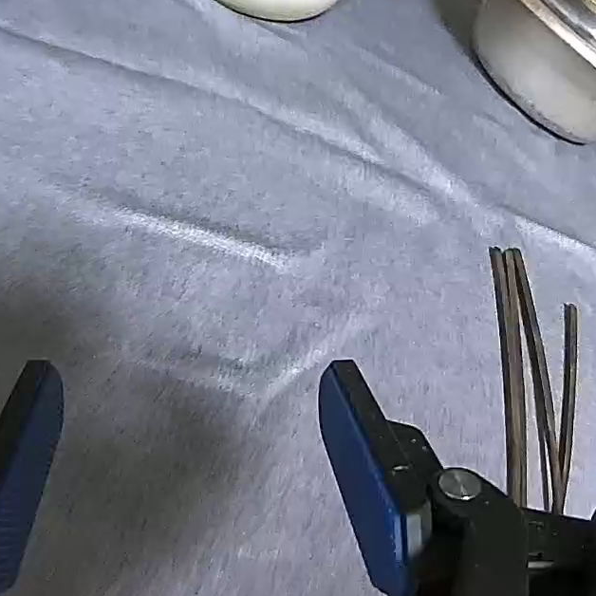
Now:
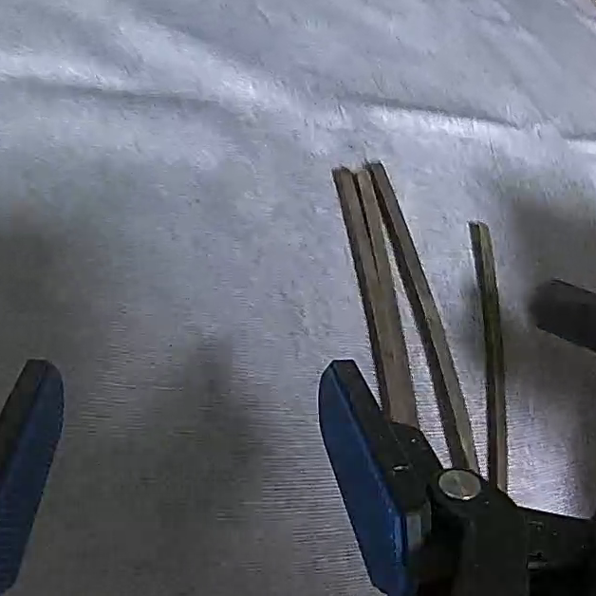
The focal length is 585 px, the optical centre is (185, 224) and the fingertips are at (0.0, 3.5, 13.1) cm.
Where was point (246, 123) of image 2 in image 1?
[443, 205]
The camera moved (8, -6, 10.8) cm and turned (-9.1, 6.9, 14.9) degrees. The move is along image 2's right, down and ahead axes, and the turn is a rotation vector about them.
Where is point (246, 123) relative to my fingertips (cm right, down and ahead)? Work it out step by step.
Same point in image 1: (443, 205)
Lens distortion: too large to triangulate
Depth by eye ≈ 24.1 cm
Right of the camera = (x − centre x) × depth ÷ focal length = (246 − 185) × 24.1 ÷ 585 = 2.5 cm
Down from the camera = (y − centre y) × depth ÷ focal length = (123 − 224) × 24.1 ÷ 585 = -4.2 cm
Offset = (right, down, depth) − fingertips = (2.5, -4.2, 24.1) − (0.0, 3.5, 13.1) = (2.5, -7.7, 11.0) cm
If I closed now, would that point be between the fingertips? no
